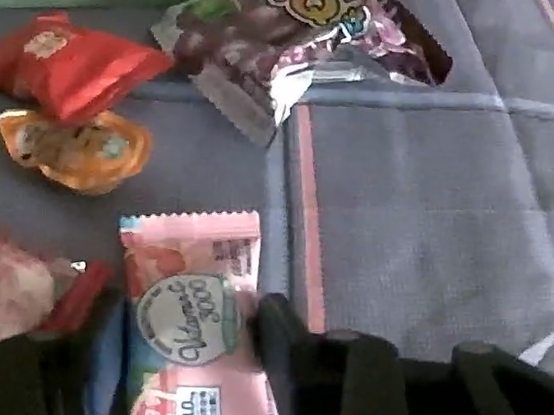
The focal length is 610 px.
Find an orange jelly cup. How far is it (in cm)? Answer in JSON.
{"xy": [79, 147], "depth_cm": 18.8}
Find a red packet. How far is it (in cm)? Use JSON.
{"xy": [71, 65], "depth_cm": 21.0}
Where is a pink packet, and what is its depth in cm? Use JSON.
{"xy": [194, 336], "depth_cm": 13.1}
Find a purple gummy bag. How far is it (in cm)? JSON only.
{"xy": [301, 24], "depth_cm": 22.0}
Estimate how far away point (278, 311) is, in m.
0.12
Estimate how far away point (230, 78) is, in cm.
20.7
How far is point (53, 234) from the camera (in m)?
0.19
